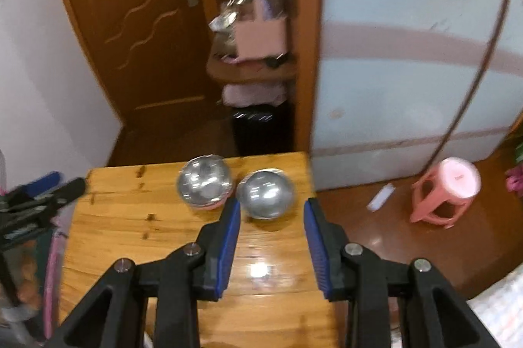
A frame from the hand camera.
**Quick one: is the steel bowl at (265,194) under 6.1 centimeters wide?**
no

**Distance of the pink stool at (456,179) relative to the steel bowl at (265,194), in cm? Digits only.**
99.7

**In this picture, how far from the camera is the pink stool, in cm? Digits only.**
88.0

